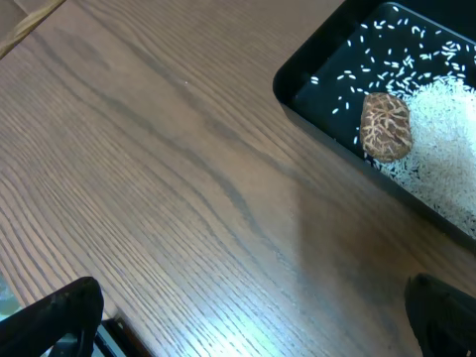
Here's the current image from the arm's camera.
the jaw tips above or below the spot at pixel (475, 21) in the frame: below
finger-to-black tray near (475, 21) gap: 12.9 inches
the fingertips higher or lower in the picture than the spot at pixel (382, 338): higher
